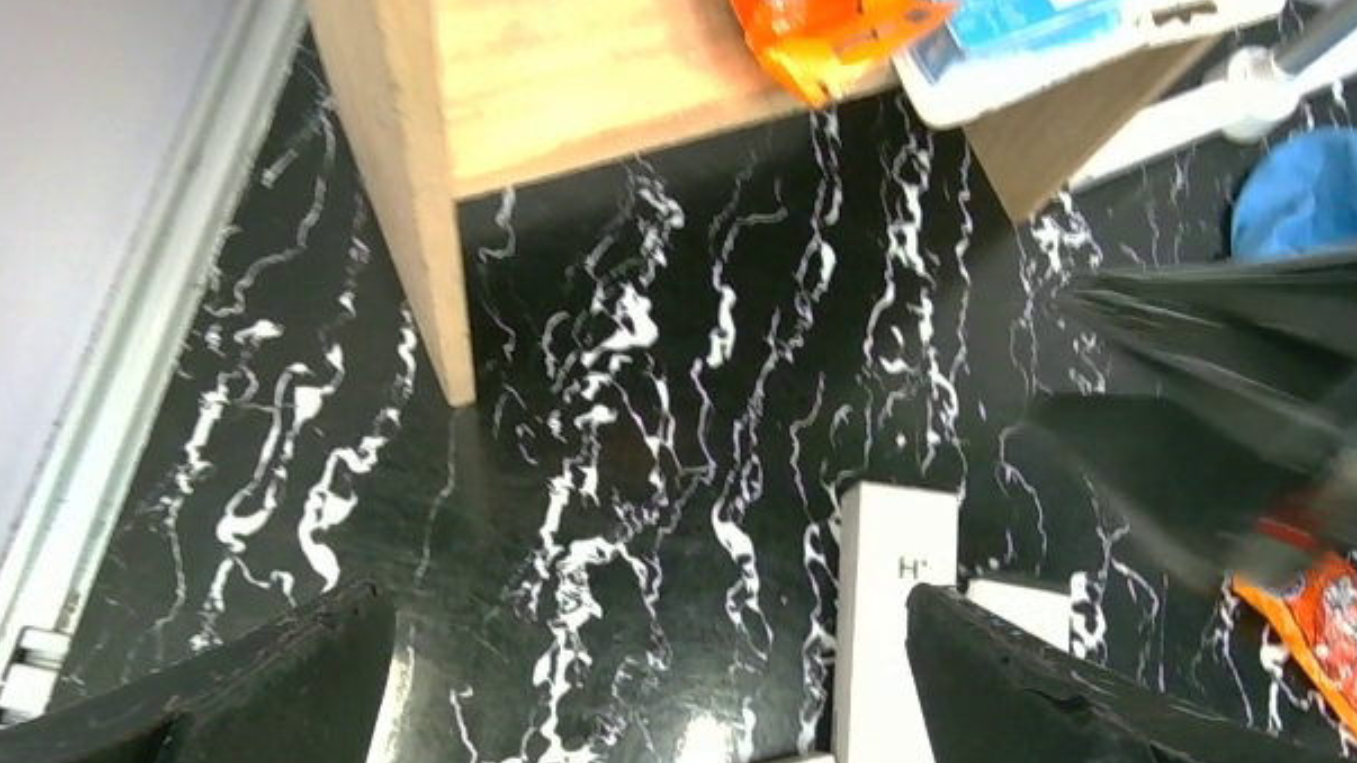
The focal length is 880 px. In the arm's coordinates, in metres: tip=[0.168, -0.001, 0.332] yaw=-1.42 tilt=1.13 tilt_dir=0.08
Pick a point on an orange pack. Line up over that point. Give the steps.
Orange pack: at (827, 12)
Spot straight below the gripper: (562, 681)
Offset right in the picture ~ 0.069 m
Offset up in the picture ~ 0.214 m
Picture right, in the arm's axes = (cos(yaw), sin(yaw)) = (cos(-1.42), sin(-1.42)) = (0.150, -0.989)
Picture up, in the arm's axes = (-sin(yaw), cos(yaw)) = (0.989, 0.150)
Move = offset right * picture right + offset up * picture up = 0.069 * (0.150, -0.989) + 0.214 * (0.989, 0.150) = (0.222, -0.036) m
New position = tip + move = (0.168, -0.001) + (0.222, -0.036) = (0.390, -0.037) m
Length of the move = sqrt(0.222**2 + (-0.036)**2) = 0.225 m
Already lined up (within 0.02 m)? 0.225 >= 0.02, so no
